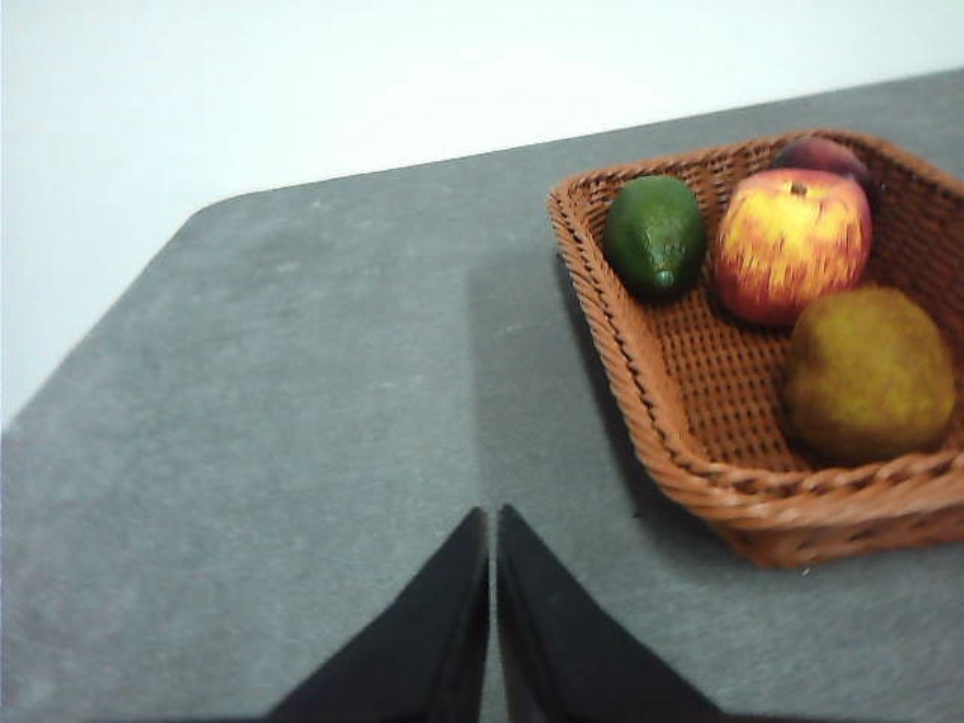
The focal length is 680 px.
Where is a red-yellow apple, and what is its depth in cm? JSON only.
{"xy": [794, 234], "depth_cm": 30.3}
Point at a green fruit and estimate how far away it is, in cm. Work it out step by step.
Position in the image: (654, 234)
Opposite edges: (603, 240), (704, 231)
Size in the image = √((704 − 603)² + (240 − 231)²) = 101 px
Real size ≈ 5.3 cm
Distance = focal length × real size / size in the image = 680 × 5.3 / 101 = 35.7 cm
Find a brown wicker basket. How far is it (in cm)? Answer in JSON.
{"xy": [695, 375], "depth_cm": 32.2}
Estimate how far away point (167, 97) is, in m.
0.652
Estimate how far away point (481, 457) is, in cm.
31.3
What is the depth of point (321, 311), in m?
0.462
